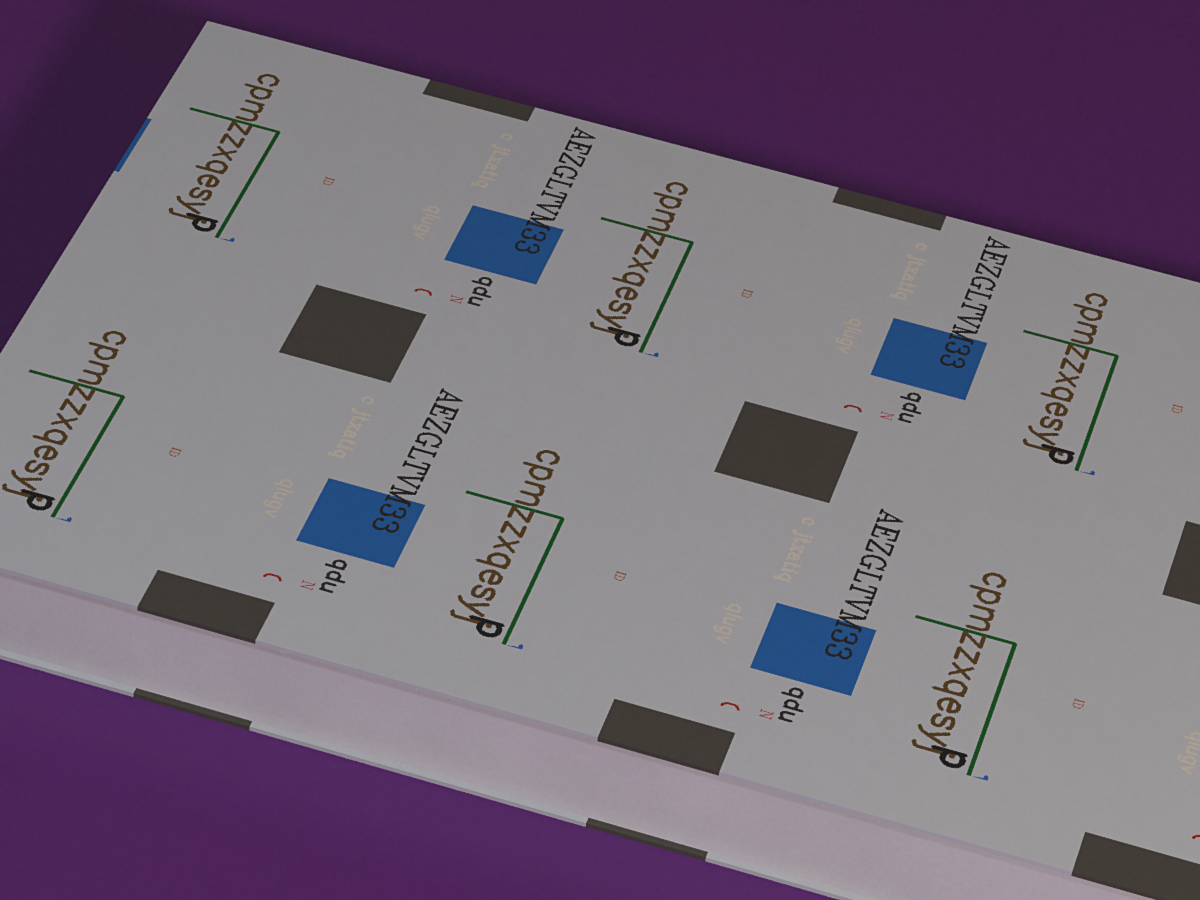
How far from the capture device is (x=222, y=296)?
38.37 inches

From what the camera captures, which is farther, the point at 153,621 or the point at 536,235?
the point at 536,235

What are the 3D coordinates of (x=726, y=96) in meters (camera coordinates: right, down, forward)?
(0.027, -0.076, 1.075)

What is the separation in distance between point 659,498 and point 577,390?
0.033 meters

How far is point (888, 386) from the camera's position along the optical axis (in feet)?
3.194

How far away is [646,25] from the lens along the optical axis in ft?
3.579

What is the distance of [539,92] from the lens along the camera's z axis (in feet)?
3.510

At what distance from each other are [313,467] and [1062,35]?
0.244m

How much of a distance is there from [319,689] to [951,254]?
0.175 meters

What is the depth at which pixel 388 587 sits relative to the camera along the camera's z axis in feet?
3.013

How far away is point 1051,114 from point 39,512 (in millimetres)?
268

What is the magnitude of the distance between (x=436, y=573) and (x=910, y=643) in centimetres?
8.8

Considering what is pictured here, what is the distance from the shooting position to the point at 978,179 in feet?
3.484

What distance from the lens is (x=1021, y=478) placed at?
3.140 ft

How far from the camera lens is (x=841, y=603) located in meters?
0.927

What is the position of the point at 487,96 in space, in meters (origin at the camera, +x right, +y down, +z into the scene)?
(-0.023, -0.073, 1.029)

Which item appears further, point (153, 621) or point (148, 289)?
point (148, 289)

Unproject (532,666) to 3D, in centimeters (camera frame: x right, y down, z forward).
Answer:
(-1.2, 3.9, 90.6)

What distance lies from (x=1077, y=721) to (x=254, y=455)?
0.162m

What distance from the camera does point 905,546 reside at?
0.940m
